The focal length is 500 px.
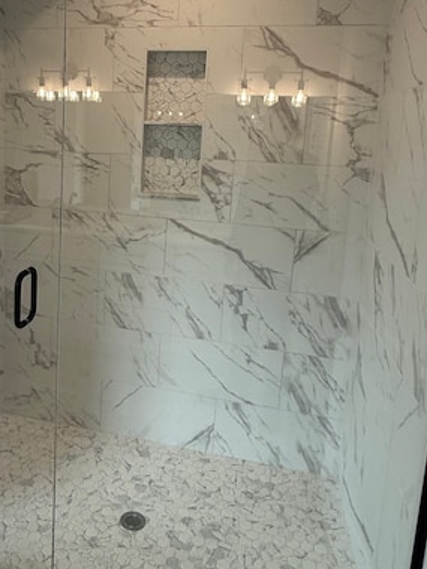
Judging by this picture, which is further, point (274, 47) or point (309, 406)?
point (309, 406)

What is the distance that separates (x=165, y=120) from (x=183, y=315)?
94cm

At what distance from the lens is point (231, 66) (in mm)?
2139

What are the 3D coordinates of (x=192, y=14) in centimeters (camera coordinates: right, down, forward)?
(-10, -121, 209)

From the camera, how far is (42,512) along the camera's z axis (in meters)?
2.09

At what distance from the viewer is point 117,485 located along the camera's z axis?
91.8 inches

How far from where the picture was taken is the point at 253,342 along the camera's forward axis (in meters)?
2.49

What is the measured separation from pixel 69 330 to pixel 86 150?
93cm

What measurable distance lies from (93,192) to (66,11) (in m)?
0.85

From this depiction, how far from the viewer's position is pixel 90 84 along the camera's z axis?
217 centimetres

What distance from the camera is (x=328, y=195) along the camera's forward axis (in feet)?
7.45

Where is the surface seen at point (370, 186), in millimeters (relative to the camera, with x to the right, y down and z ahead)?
(616, -424, 2171)

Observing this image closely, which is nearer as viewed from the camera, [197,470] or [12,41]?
[12,41]

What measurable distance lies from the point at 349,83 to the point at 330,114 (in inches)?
5.7

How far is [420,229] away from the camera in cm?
152

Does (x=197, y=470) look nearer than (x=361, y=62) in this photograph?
No

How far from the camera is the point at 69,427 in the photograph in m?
2.64

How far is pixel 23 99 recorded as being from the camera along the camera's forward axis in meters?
2.19

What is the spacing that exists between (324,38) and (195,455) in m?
2.00

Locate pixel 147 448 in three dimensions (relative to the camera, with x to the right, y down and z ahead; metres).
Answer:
(-0.36, 0.79, 2.62)

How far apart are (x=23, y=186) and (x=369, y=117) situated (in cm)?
159
